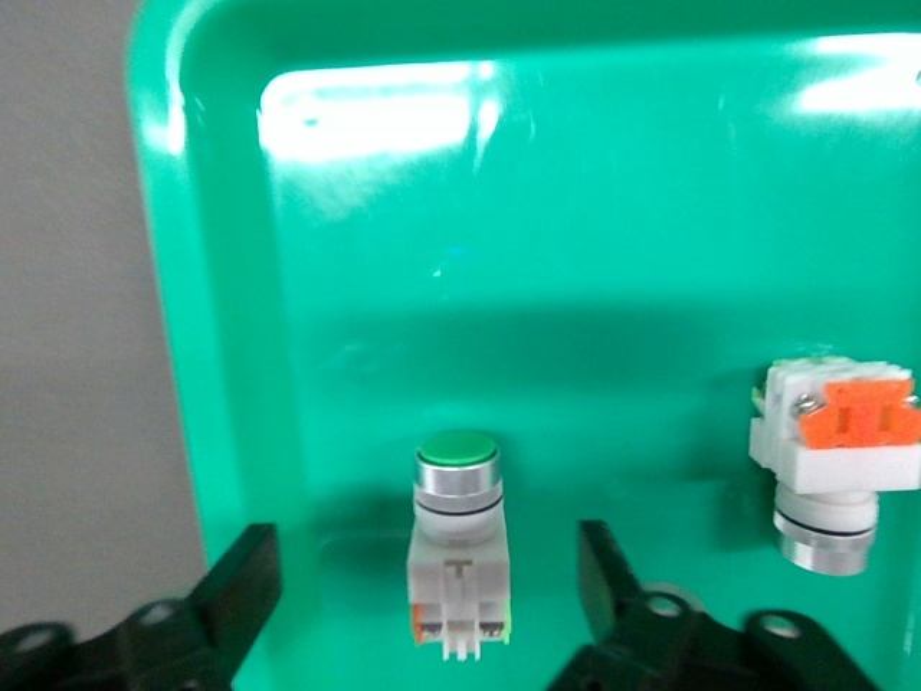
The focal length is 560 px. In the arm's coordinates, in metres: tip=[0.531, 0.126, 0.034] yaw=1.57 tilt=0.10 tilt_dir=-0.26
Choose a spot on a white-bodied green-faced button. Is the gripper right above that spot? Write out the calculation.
White-bodied green-faced button: at (458, 554)
Going straight down, the gripper lands at: (429, 562)
Error right in the picture ≈ 0.008 m
Error up in the picture ≈ 0.002 m
Picture right, in the arm's axes = (cos(yaw), sin(yaw)) = (cos(1.57), sin(1.57)) = (0.001, 1.000)
Picture up, in the arm's axes = (-sin(yaw), cos(yaw)) = (-1.000, 0.001)
Move = error right * picture right + error up * picture up = 0.008 * (0.001, 1.000) + 0.002 * (-1.000, 0.001) = (-0.002, 0.008) m
Goal = tip + move = (0.531, 0.126) + (-0.002, 0.008) = (0.529, 0.134) m
Distance to move = sqrt((-0.002)^2 + 0.008^2) = 0.008 m
Lined up (within 0.02 m)? 0.008 < 0.02, so yes
